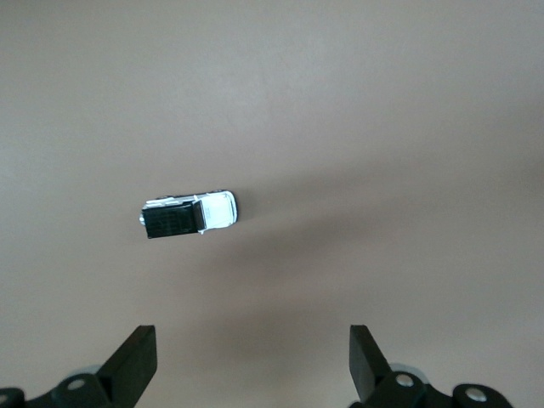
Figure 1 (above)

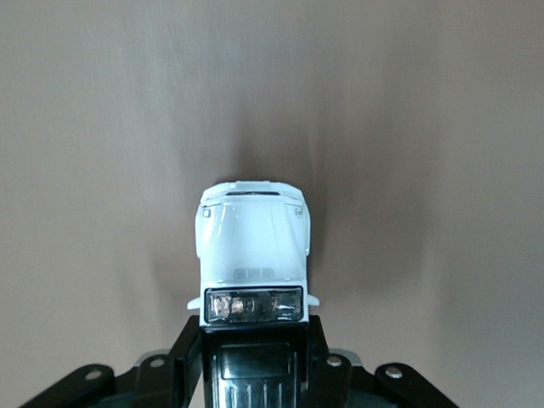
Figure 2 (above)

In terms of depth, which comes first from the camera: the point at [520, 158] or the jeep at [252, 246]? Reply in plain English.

The jeep at [252, 246], by the look of it.

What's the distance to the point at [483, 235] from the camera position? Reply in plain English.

It's 172 millimeters away.

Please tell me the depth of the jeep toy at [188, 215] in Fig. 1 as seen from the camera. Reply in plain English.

445 millimeters.

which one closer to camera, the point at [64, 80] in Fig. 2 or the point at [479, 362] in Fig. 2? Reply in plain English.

Pretty sure it's the point at [64, 80] in Fig. 2.

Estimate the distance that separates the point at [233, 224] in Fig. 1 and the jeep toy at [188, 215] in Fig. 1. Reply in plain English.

I'd say 77 millimeters.

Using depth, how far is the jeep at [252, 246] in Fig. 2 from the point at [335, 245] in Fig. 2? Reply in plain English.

That's roughly 50 millimeters.

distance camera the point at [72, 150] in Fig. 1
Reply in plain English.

469 millimeters.

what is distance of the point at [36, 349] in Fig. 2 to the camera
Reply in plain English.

176 millimeters or so.

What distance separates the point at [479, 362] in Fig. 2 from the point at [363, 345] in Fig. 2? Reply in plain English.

roughly 71 millimeters

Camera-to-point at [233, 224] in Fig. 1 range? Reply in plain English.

Roughly 497 millimeters from the viewpoint.

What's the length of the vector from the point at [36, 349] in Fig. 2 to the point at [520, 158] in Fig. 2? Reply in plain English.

Looks like 271 millimeters.

